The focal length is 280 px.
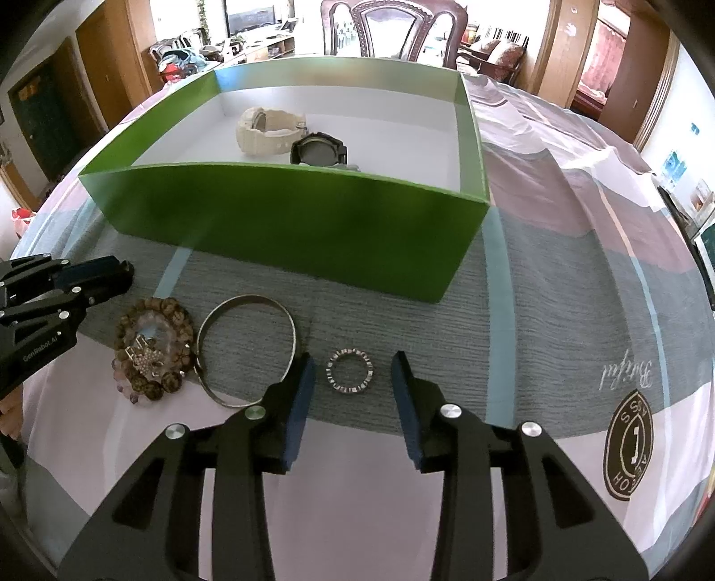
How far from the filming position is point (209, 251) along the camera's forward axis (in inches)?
6.42

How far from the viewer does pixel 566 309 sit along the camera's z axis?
144mm

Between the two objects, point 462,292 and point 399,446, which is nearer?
point 399,446

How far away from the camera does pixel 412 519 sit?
0.093m

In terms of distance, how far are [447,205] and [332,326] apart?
3.29 inches

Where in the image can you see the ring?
[351,372]

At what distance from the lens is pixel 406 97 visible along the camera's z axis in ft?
0.708

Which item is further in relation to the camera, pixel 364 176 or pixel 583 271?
pixel 583 271

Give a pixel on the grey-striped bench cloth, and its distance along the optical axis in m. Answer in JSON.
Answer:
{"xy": [559, 277], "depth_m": 0.156}

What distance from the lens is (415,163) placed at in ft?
0.686

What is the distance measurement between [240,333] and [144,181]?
4.06 inches

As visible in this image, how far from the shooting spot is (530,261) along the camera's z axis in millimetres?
162

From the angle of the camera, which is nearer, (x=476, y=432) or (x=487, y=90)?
(x=476, y=432)

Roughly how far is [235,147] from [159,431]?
24.8cm

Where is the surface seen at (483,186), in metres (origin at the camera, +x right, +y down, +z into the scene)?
(0.046, -0.038, 0.086)

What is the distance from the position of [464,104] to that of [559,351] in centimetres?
17.2

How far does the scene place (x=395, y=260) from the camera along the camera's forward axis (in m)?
0.122

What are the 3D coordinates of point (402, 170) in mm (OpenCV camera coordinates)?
(39, -97, 203)

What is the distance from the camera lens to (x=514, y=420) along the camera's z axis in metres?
0.114
